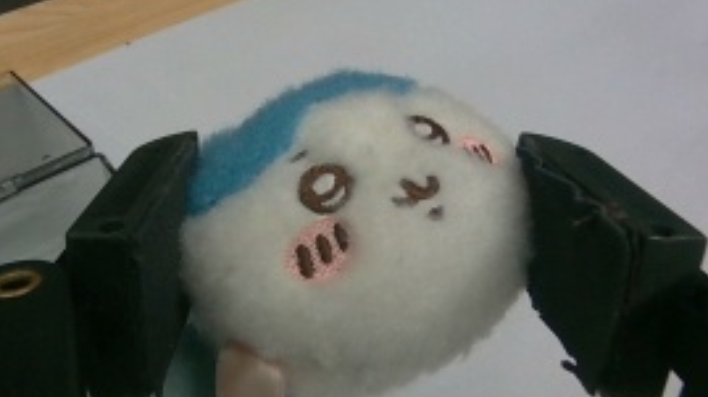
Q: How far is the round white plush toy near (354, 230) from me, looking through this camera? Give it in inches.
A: roughly 2.8 inches
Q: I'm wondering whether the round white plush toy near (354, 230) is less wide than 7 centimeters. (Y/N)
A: Y
